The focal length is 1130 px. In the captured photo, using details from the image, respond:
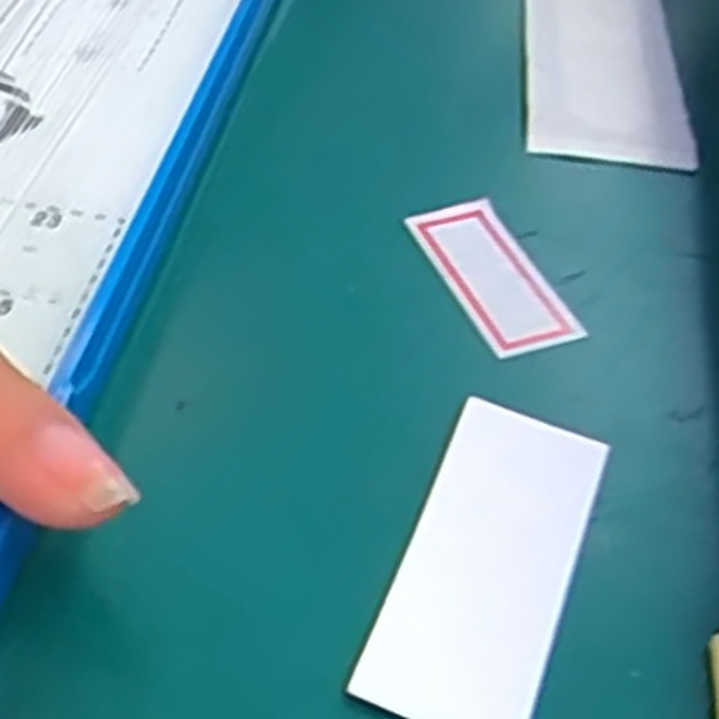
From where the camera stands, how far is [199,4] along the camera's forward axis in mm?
225

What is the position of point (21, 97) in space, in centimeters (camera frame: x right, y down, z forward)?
(-6.0, -4.6, 19.6)

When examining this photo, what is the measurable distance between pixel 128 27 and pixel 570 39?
9.2 cm

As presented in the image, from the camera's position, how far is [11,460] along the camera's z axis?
4.69 inches

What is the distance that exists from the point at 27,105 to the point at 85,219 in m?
0.035

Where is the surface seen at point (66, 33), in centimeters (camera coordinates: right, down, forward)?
(-5.6, -6.3, 21.4)

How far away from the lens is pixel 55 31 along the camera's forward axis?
21.3 cm

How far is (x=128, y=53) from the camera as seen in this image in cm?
21.0

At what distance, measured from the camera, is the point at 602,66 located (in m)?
0.232

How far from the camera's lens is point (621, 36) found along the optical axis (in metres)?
0.240

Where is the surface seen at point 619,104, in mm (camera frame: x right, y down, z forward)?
(50, -49, 218)

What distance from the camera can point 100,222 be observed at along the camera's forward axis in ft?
0.568

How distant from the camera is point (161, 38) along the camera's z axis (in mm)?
215

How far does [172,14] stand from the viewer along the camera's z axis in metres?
0.221
